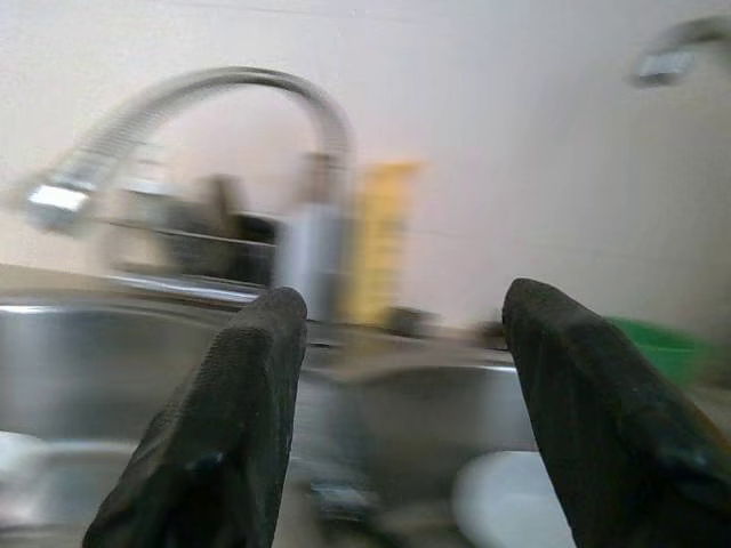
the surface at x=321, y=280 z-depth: 48.8 cm
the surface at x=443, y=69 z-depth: 51.3 cm
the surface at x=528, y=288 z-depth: 9.7 cm
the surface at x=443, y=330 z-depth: 53.9 cm
